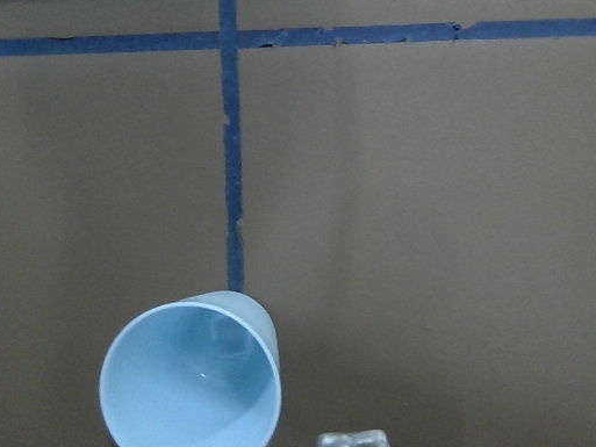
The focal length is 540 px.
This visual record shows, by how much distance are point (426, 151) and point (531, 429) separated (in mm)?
168

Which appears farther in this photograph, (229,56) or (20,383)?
(20,383)

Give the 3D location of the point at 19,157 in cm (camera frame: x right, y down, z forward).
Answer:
(-16.1, -3.8, 31.2)

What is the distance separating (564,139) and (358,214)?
0.12 metres

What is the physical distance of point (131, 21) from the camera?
303 mm

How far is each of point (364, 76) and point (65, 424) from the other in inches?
10.46

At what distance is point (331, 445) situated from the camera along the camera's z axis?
0.535ft

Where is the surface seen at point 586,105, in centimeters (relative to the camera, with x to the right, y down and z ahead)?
(15.8, -6.5, 29.1)

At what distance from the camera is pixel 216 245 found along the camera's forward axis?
0.31 meters

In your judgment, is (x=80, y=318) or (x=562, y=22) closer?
(x=562, y=22)

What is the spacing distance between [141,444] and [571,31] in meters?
0.30

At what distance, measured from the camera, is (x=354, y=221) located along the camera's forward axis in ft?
0.99

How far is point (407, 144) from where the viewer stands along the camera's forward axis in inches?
11.72

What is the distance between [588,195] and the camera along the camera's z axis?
0.963 ft

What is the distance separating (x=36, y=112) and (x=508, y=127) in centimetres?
26.7

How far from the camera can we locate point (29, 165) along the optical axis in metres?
0.31

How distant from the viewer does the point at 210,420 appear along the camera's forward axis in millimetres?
275

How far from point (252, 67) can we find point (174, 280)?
0.422 feet

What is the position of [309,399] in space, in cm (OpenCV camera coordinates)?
(0.7, 10.1, 31.0)

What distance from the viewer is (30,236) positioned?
31.5 cm
